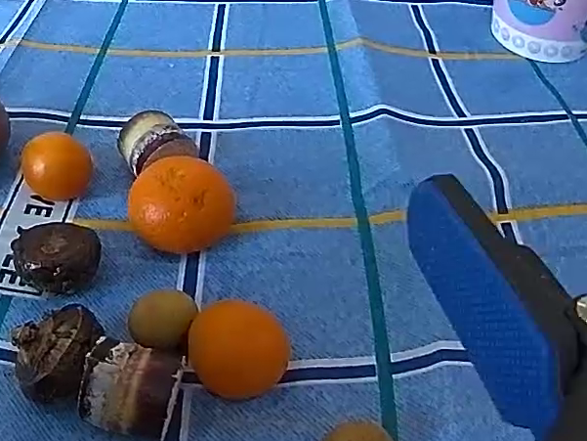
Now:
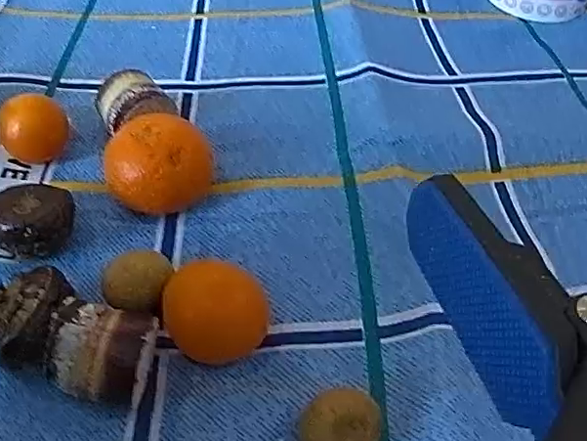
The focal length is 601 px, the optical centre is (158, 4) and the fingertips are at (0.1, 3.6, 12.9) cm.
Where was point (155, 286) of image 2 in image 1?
[181, 326]
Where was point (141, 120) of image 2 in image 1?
[164, 163]
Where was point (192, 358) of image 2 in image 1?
[215, 392]
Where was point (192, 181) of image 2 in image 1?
[214, 222]
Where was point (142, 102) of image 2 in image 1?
[165, 144]
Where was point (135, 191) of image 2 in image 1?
[159, 231]
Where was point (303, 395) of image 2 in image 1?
[320, 428]
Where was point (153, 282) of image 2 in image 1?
[179, 321]
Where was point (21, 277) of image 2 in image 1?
[53, 316]
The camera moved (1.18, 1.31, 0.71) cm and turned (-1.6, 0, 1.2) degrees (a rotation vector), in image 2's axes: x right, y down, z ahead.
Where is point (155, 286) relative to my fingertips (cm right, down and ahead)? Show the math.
In image 1: (181, 326)
Lens distortion: too large to triangulate
Estimated depth ≈ 19.6 cm
Right of the camera ≈ -0.1 cm
Down from the camera ≈ 10.0 cm
Offset = (right, down, depth) - fingertips = (-0.1, 10.0, 19.6) - (0.1, 3.6, 12.9) = (-0.2, 6.4, 6.7) cm
Between the fingers? no
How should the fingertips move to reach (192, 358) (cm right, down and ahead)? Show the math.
In image 1: (215, 392)
Lens distortion: too large to triangulate
Estimated depth ≈ 17.7 cm
Right of the camera ≈ 1.2 cm
Down from the camera ≈ 11.9 cm
Offset = (right, down, depth) - fingertips = (1.2, 11.9, 17.7) - (0.1, 3.6, 12.9) = (1.1, 8.3, 4.8) cm
Between the fingers? no
